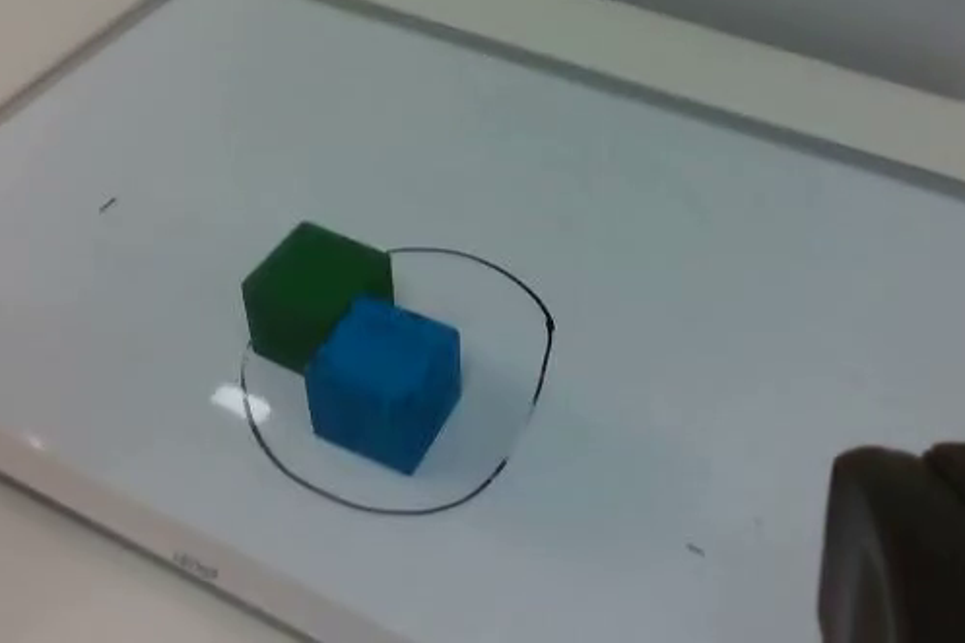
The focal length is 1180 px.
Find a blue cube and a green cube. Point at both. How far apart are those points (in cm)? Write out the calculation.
Blue cube: pixel (387, 379), depth ≈ 48.7 cm
Green cube: pixel (309, 288), depth ≈ 52.8 cm
Difference across the image ≈ 5.1 cm
Depth difference = 52.8 − 48.7 = 4.1 cm
Straight-line distance = √(difference across the image² + depth difference²) = √(5.1² + 4.1²) = 6.5 cm
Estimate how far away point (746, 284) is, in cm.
59.7
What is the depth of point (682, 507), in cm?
50.2
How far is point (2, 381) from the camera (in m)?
0.562
